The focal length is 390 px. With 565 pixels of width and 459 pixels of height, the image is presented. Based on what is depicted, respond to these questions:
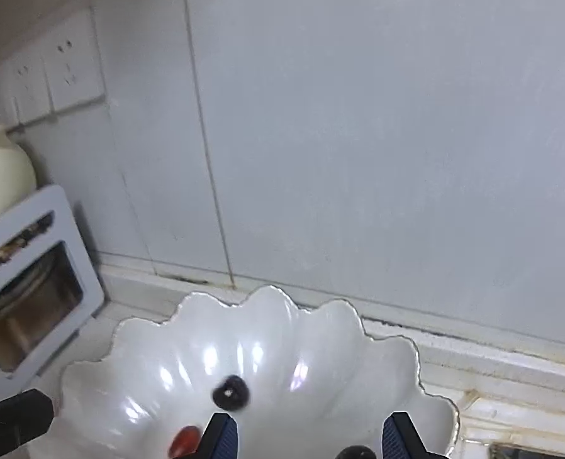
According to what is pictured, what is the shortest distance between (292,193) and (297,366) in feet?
0.442

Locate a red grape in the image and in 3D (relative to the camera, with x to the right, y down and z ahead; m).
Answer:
(184,441), at (-0.075, 0.149, 0.245)

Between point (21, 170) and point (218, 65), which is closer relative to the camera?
point (218, 65)

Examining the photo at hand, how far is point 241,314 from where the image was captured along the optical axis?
0.312 metres

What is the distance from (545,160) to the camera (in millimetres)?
195

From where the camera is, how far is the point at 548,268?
8.71 inches

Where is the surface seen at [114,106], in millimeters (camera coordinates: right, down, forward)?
(-155, -121, 327)

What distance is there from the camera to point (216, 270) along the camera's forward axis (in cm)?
37.1

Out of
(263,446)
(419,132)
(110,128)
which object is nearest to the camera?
(419,132)

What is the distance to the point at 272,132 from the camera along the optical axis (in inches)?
10.85

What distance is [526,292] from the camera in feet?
0.778

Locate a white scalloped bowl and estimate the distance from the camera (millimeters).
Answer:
[102,388], 263 millimeters

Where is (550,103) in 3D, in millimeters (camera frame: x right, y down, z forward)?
(150, -84, 180)

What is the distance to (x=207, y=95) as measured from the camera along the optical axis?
28.3 cm

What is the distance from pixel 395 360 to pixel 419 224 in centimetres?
9.7

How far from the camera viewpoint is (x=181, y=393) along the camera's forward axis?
28.8cm

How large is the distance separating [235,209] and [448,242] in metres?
0.170

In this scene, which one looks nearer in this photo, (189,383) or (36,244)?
(189,383)

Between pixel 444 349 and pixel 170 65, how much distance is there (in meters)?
0.314
